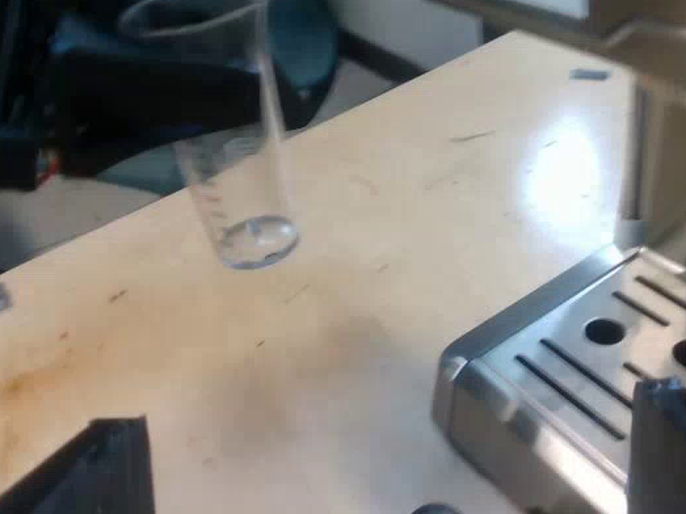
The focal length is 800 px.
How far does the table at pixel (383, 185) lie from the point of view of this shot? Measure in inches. 24.5 inches
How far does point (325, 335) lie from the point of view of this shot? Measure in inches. 19.7 inches
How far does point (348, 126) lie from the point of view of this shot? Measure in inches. 27.9 inches
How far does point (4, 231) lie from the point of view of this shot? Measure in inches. 88.7 inches
